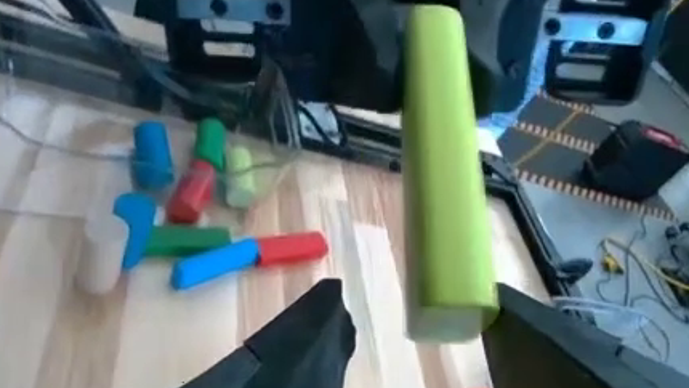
If the yellow-green bar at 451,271 were moved slightly leftward in the frame, would it get farther from the blue block at 197,268 in the image?
Answer:
no
Under the convention that brightness falls off with distance from the lens in a depth image, which object shows up more dimly, the yellow-green bar or the blue block at 197,268?
Answer:
the blue block
To line the blue block at 197,268 up vertically with the yellow-green bar in the picture, must the blue block at 197,268 slide to the left?
Answer:
no
If a point cloud filter discards everything beyond a cutoff distance, which of the yellow-green bar or the blue block at 197,268 could survive while the other is cut?
Answer:
the yellow-green bar
